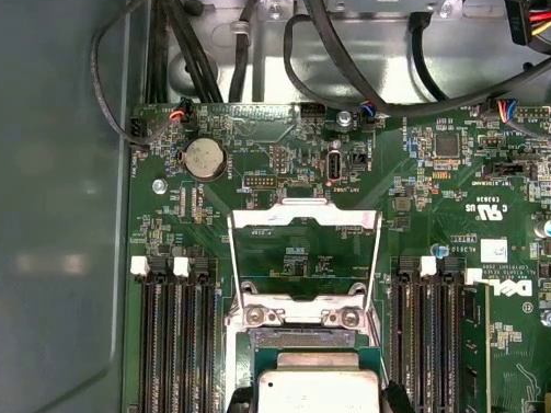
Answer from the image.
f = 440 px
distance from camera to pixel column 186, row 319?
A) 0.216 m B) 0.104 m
A)

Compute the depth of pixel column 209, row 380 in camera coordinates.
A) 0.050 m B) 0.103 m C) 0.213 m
C)

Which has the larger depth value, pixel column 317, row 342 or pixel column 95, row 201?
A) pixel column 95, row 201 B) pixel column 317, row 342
A)

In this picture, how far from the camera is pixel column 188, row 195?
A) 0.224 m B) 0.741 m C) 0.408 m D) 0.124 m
A)

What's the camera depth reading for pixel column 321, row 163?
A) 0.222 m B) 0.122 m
A)

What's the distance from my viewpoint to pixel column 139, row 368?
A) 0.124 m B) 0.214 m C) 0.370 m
B)

